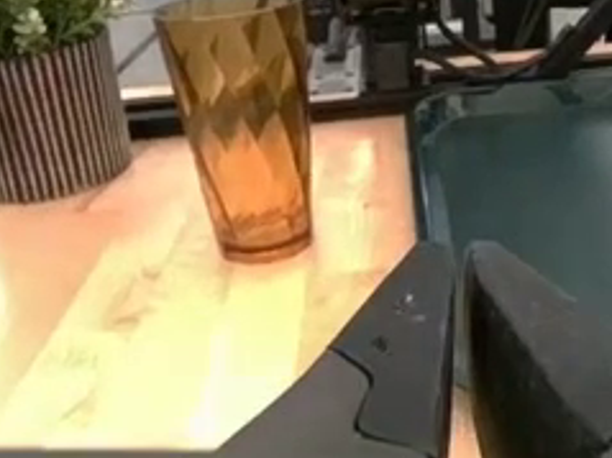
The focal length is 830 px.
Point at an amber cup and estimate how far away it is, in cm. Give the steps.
Location: (234, 29)
Edges: (186, 130), (309, 120)
Size in the image = √((309 − 186)² + (130 − 120)²) = 123 px
Physical size ≈ 7.3 cm
Depth = focal length × physical size / size in the image = 830 × 7.3 / 123 = 49.3 cm
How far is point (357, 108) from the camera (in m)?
0.757
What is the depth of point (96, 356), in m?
0.435
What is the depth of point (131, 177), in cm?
66.9
